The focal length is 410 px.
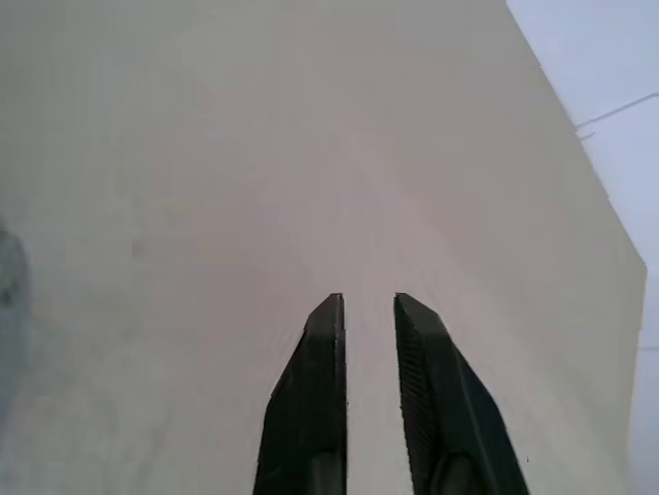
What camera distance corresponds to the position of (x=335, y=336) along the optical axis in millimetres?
78

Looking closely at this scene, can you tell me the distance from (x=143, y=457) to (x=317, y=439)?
0.113 meters

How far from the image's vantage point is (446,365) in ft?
0.238

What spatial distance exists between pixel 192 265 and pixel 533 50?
548 mm

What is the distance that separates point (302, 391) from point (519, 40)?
0.604 meters

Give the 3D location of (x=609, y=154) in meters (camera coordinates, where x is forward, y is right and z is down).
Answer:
(0.554, 0.394, -0.127)

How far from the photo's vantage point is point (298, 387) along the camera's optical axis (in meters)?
0.069

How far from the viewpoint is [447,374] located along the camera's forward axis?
7.1 centimetres

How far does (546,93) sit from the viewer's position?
547mm

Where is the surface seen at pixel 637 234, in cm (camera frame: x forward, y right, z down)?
(59.5, 46.5, -1.7)

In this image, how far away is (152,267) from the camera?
0.170 m

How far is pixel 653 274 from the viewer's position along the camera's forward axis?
0.615 metres

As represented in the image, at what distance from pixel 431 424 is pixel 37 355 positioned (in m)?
0.137

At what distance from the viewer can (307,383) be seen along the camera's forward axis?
6.9cm

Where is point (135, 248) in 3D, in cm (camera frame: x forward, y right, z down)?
(16.8, -7.9, 0.1)

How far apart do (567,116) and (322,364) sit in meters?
0.619

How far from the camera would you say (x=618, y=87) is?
1.660 ft
